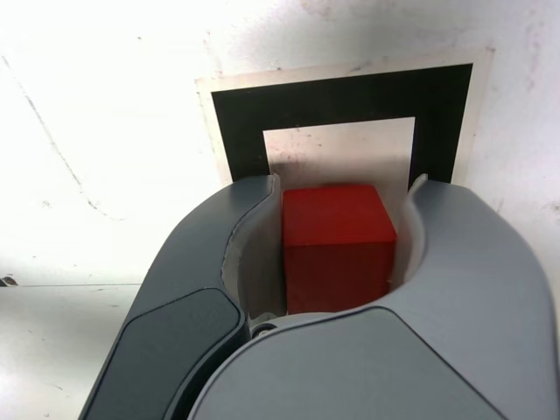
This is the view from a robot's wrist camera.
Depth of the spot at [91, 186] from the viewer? 6.6 inches
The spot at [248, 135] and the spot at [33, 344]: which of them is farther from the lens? the spot at [33, 344]
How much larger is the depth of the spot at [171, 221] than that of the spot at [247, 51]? 2.1 inches
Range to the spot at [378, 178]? 6.0 inches
